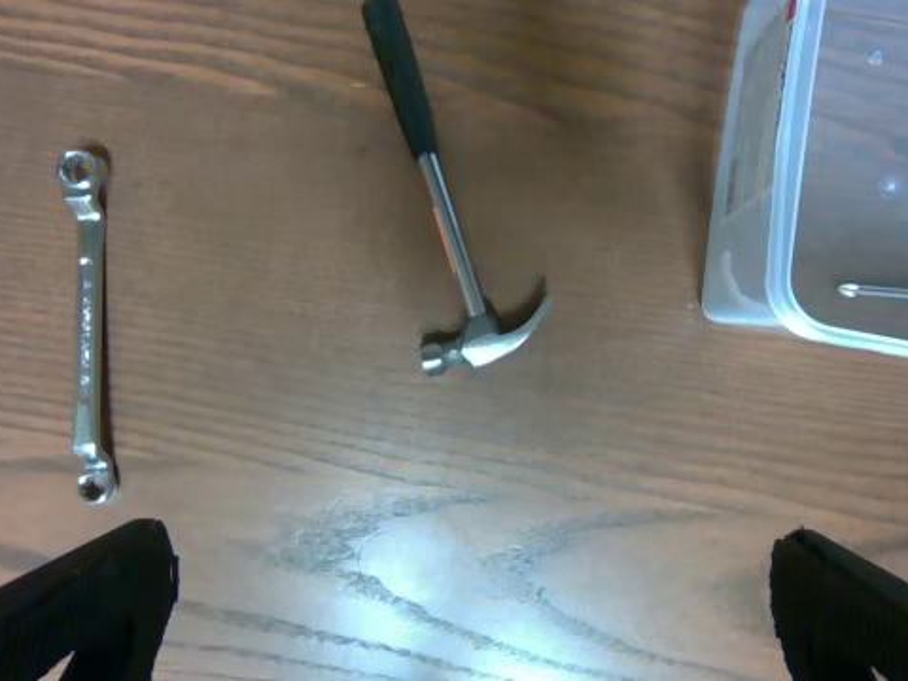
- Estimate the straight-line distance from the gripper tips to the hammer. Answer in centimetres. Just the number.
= 19.2
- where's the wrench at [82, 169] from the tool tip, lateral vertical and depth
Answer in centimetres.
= left by 18.9, then up by 1.8, then forward by 22.8
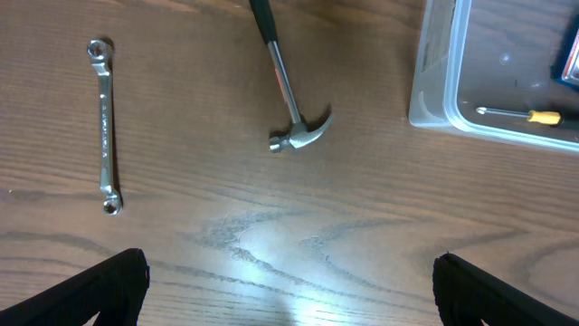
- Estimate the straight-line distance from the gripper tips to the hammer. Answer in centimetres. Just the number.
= 18.9
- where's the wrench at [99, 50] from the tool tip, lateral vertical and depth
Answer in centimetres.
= left by 18.4, then up by 4.7, then forward by 22.9
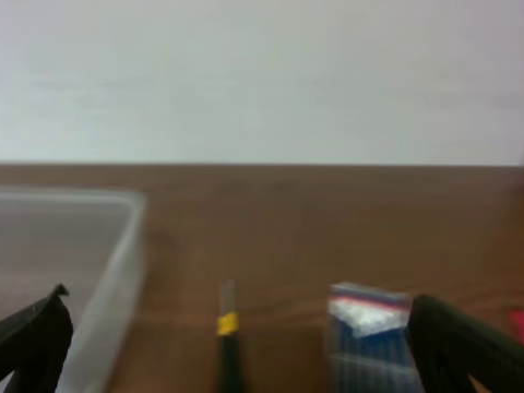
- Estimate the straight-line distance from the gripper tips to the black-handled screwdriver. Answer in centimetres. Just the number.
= 24.3
